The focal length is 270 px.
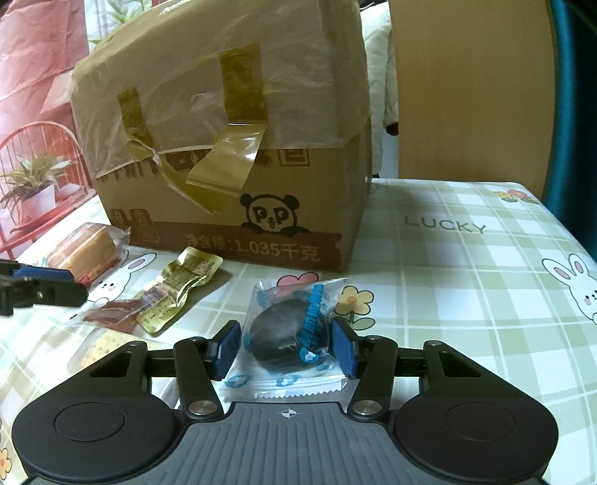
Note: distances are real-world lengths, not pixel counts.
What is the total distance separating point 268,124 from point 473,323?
0.193 metres

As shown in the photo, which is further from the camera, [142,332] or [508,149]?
[508,149]

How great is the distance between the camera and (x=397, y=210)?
29.9 centimetres

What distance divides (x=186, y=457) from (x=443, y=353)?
3.14 inches

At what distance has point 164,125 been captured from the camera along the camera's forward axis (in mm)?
190

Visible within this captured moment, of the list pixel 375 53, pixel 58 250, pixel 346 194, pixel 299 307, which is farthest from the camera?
pixel 375 53

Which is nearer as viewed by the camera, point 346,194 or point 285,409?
point 285,409

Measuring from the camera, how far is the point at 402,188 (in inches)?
13.56

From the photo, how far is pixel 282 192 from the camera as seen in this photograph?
7.71 inches

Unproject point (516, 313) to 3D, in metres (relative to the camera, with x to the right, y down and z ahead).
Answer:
(0.171, 0.040, 0.153)

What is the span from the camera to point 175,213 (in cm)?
25.1

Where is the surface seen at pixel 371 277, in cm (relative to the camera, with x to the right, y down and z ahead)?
(6.7, 1.4, 21.5)

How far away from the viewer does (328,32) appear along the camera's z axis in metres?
0.121

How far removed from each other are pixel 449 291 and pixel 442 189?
210 mm

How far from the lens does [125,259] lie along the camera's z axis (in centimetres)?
29.5

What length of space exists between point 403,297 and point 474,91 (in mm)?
438

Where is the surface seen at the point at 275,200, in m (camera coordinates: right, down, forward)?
(-0.009, -0.044, 0.202)

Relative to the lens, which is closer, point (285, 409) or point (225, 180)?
point (285, 409)

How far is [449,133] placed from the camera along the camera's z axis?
1.395 ft

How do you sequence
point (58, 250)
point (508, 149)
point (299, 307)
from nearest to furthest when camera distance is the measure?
1. point (299, 307)
2. point (58, 250)
3. point (508, 149)

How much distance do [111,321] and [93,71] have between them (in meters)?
0.241

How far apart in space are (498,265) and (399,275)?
10.1cm

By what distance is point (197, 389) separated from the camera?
0.210ft
